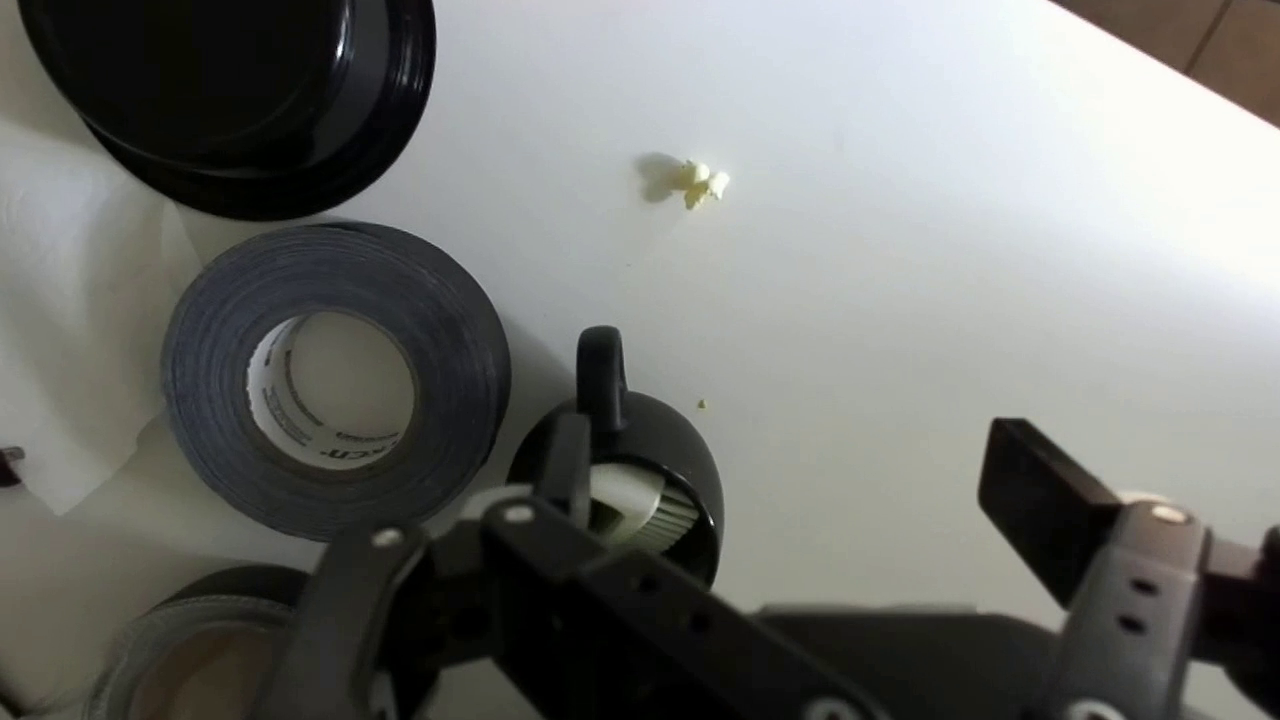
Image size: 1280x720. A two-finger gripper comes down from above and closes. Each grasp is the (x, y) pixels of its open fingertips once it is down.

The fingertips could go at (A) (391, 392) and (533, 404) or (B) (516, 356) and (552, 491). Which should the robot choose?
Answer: A

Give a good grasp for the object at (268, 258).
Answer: [[241, 226], [323, 333]]

